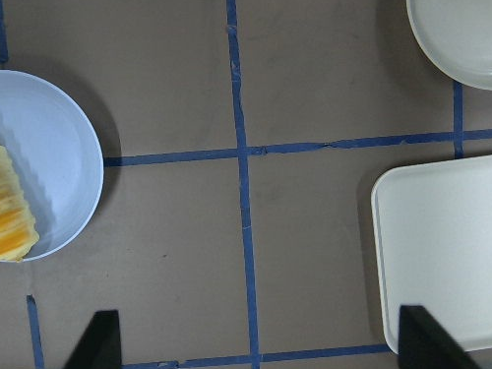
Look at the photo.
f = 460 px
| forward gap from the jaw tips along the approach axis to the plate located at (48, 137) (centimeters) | 33.8 |
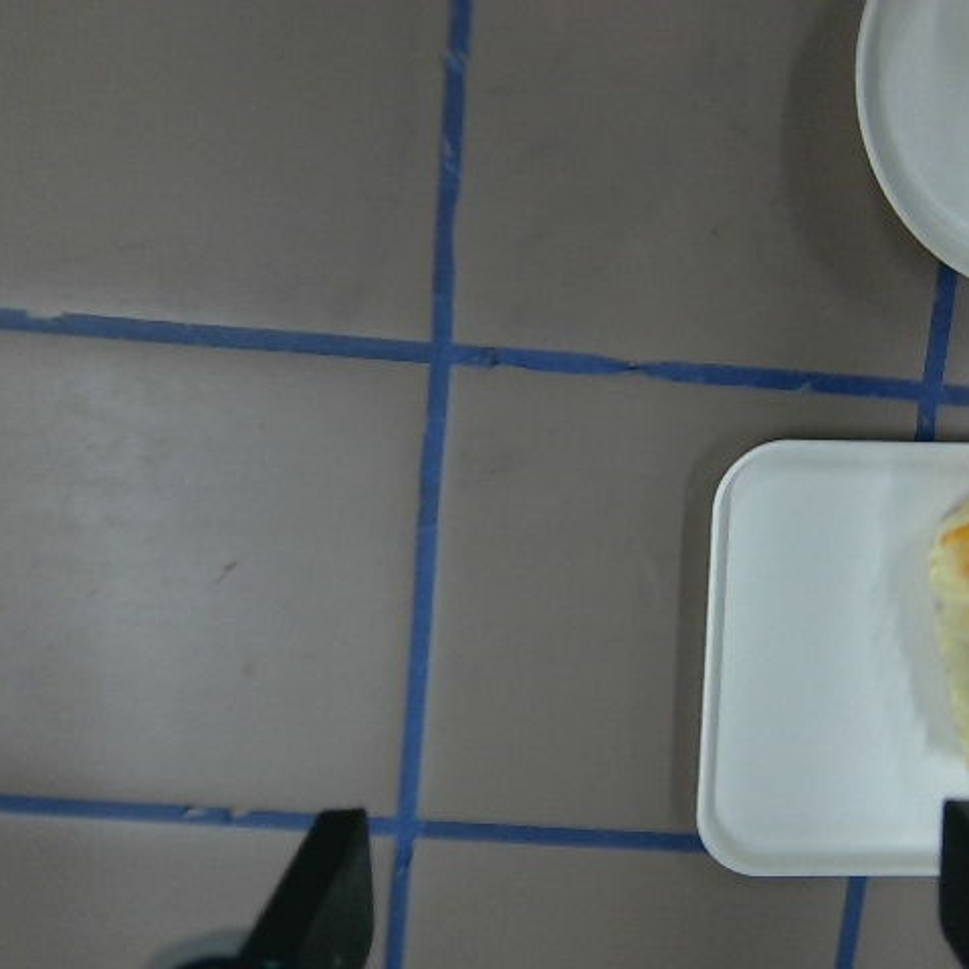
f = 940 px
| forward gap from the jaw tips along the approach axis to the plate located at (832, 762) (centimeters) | 31.0 |
